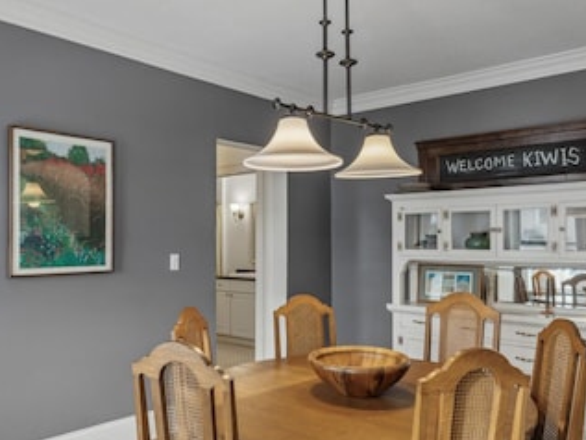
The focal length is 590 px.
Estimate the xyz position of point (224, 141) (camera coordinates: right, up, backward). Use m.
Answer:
(-0.52, 0.59, -4.38)

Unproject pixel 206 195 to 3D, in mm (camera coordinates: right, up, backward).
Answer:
(-630, 178, -4174)

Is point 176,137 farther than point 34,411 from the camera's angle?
Yes

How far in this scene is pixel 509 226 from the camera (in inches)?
162

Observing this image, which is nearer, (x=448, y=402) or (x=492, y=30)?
(x=448, y=402)

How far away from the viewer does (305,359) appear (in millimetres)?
2944

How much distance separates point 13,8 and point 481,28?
105 inches

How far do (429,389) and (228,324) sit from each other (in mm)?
5831

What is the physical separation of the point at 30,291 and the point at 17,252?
0.24 m

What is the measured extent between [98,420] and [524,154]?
3332mm

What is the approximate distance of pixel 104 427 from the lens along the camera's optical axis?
348 cm

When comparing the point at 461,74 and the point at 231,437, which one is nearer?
the point at 231,437

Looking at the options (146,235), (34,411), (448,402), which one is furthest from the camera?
(146,235)

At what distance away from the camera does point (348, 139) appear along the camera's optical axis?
5250 mm

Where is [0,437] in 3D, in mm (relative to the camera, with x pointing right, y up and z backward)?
(-1552, -1152, -3011)

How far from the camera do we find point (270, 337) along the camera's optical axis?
197 inches

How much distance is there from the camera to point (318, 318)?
3.31 meters

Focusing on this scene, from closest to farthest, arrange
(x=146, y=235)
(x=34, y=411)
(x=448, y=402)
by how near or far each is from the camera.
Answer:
1. (x=448, y=402)
2. (x=34, y=411)
3. (x=146, y=235)

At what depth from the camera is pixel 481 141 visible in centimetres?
440

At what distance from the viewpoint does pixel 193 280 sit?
4.08 m

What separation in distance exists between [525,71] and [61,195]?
3272 millimetres

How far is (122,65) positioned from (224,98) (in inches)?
36.2

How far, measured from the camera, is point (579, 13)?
340 centimetres
